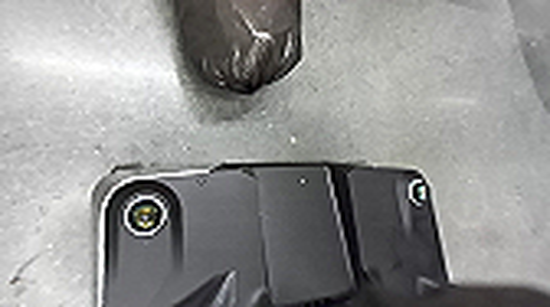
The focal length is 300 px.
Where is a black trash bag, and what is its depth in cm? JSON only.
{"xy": [240, 40], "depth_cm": 60.7}
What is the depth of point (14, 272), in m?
0.589
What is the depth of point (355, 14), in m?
1.034
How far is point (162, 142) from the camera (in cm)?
71.5
